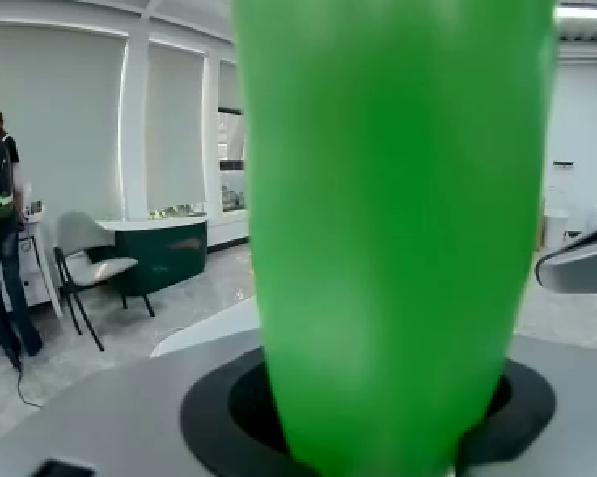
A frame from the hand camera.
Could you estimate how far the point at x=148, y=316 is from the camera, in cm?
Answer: 173.7
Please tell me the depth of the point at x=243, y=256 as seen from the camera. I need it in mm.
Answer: 2929
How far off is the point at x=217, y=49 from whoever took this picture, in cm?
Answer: 262.5
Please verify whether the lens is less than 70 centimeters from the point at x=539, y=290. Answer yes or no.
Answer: No.
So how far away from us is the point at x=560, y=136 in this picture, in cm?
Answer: 180.4
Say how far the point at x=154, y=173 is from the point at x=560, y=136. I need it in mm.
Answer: 5007
